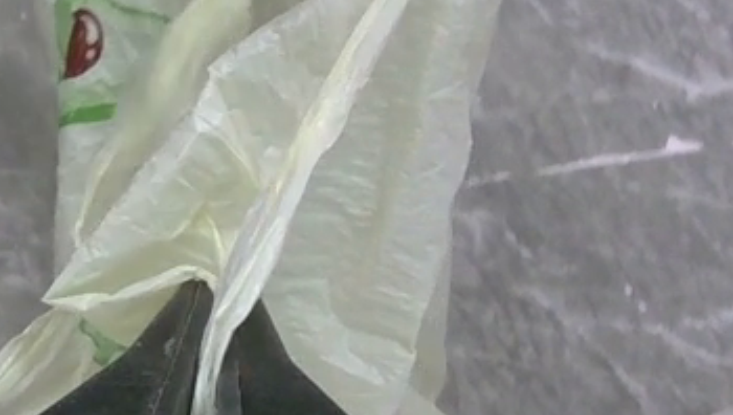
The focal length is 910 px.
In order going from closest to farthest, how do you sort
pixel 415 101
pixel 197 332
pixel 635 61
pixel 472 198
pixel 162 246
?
pixel 197 332 < pixel 162 246 < pixel 415 101 < pixel 472 198 < pixel 635 61

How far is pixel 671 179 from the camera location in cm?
51.1

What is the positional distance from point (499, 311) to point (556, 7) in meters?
0.184

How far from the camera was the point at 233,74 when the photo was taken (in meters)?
0.144

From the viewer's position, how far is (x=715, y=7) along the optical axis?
559 mm

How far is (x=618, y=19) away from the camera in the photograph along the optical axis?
53.9 centimetres

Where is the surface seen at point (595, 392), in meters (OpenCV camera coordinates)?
(0.109, 0.090, 0.459)

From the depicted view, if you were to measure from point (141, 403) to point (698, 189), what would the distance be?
46.6 centimetres

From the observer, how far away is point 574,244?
48.3 cm

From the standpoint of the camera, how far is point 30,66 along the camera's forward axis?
0.441 metres

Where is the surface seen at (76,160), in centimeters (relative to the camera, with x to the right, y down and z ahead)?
(-8.1, -1.3, 24.5)

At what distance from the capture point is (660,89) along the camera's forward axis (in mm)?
529

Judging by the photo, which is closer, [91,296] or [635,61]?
[91,296]

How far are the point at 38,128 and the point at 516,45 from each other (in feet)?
0.860

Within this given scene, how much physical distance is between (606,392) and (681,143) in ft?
0.490

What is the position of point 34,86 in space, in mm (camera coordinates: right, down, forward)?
(-167, -60, 438)

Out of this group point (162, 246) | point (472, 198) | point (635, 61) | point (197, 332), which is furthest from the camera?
point (635, 61)

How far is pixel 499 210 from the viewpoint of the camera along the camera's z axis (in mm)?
479

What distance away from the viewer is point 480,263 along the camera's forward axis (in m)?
0.467

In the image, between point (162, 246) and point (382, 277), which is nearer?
point (162, 246)

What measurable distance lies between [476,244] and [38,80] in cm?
23.6

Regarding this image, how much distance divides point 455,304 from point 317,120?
32.4cm

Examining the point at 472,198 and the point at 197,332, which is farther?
the point at 472,198
